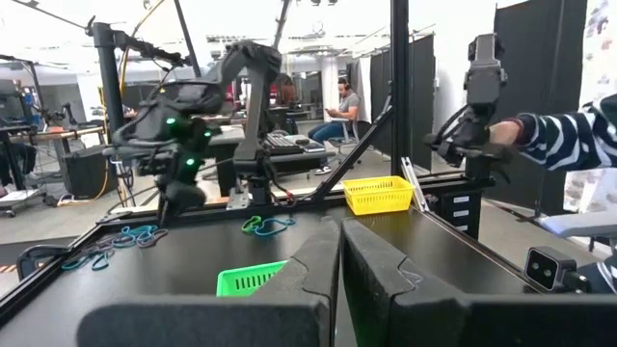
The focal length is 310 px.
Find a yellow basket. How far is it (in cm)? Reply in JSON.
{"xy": [380, 194], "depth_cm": 70.5}
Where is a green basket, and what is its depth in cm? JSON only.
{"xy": [238, 282], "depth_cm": 40.4}
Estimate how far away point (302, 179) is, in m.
1.124
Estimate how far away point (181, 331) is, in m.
0.035
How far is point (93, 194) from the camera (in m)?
3.749
